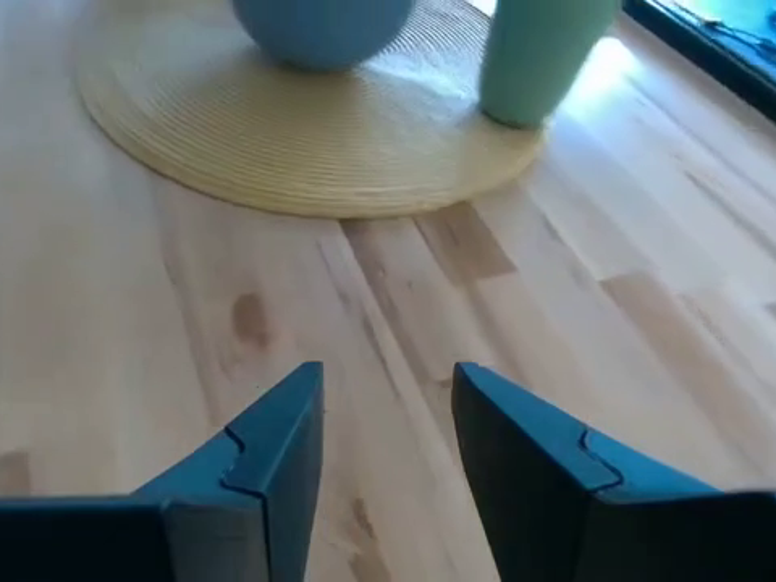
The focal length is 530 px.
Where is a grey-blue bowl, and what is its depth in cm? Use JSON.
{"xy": [320, 34], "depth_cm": 33.7}
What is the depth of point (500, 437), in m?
0.08
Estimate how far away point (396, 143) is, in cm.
34.8
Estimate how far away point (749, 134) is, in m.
0.42
